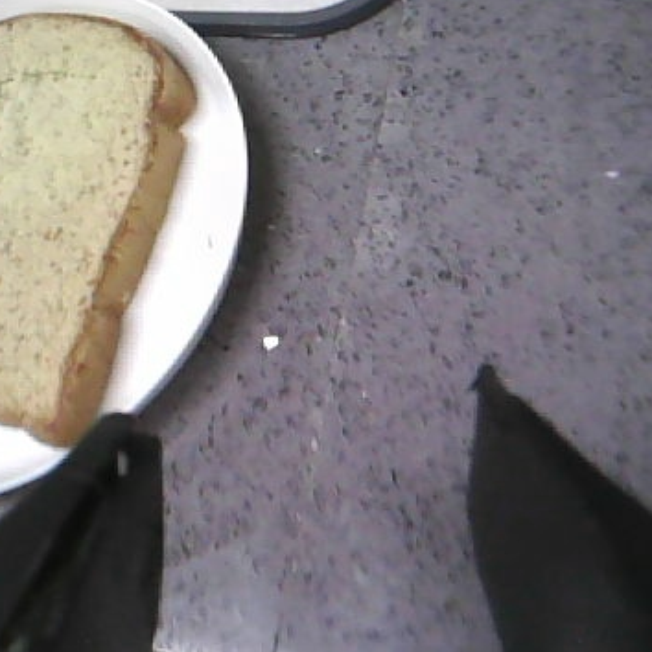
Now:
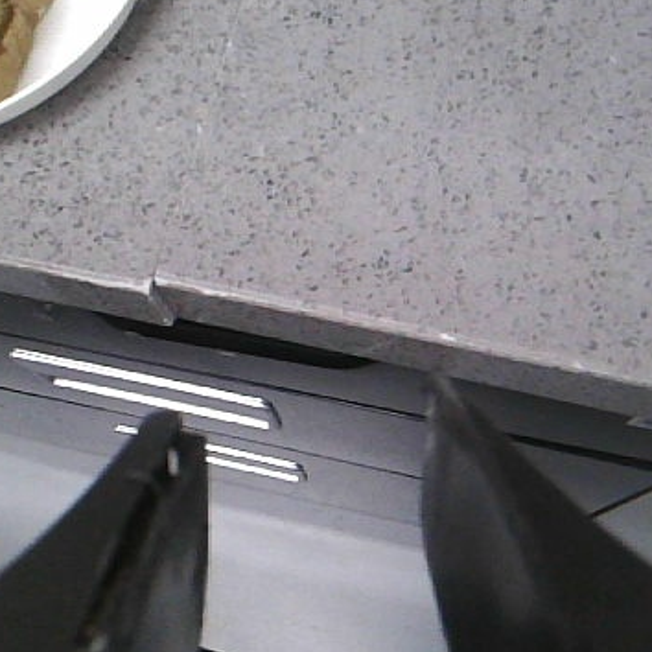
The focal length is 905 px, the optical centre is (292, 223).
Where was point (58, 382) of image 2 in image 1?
hidden
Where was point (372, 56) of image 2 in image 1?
[523, 329]
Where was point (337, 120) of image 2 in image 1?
hidden
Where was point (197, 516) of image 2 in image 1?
on the gripper
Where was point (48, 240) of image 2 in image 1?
hidden
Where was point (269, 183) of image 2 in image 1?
[408, 517]
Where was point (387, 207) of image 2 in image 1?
hidden
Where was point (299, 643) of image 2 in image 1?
out of view
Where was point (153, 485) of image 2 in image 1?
on the gripper
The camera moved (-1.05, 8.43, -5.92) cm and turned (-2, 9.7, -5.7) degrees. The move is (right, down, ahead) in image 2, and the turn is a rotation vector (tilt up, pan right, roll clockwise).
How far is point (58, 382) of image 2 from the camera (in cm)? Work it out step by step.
Match in image 1: hidden, so can't triangulate
Depth by eye ≈ 62.6 cm
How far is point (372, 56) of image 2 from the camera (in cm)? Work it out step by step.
Match in image 1: (523, 329)
Lens distortion: small
Without the rotation = (523, 329) rotated by (2, -9.7, 5.7) degrees = (355, 309)
Parallax in y = 309 - 56 = 253 px
Pixels from centre = 309 - 223 = 86 px
Depth = (focal length * move down - pixels from centre * move ahead) / parallax = (905 * 8.43 - 86 * (-5.92)) / 253 = (7629.15 - (-509.12)) / 253 = 8138.27 / 253 = 32.2 cm
